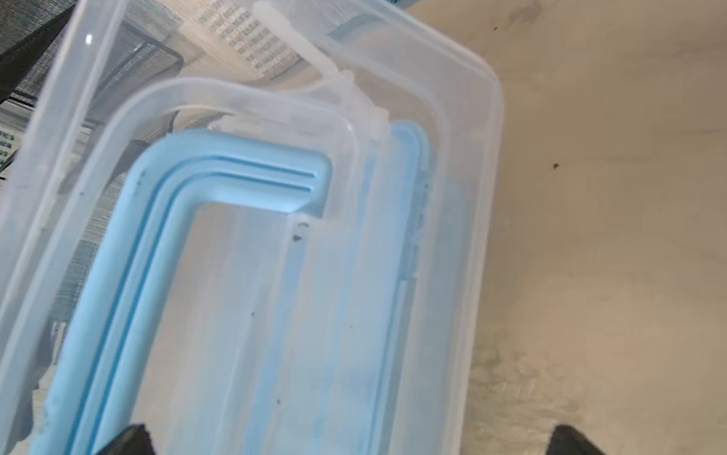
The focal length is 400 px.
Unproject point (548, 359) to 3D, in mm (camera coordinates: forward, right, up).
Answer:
(217, 96, -65)

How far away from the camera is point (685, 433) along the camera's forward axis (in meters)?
0.176

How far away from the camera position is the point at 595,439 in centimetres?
19.5

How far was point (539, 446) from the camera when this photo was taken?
208 mm

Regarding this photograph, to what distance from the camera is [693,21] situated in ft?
0.722

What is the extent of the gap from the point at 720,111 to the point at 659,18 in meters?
0.065

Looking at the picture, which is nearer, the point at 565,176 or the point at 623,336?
the point at 623,336

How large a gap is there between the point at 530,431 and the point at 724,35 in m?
0.211

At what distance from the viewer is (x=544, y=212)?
241 millimetres

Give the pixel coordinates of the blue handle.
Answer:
(179,191)

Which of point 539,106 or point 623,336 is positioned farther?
point 539,106

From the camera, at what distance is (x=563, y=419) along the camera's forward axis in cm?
20.5

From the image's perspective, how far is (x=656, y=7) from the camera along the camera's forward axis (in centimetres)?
23.4

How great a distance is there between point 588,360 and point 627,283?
0.132 ft

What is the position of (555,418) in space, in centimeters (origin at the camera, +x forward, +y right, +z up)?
(20.7, 9.5, -8.9)

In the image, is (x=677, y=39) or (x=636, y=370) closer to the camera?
(x=636, y=370)

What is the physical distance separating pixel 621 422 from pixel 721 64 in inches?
6.71

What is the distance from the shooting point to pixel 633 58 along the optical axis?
9.22 inches
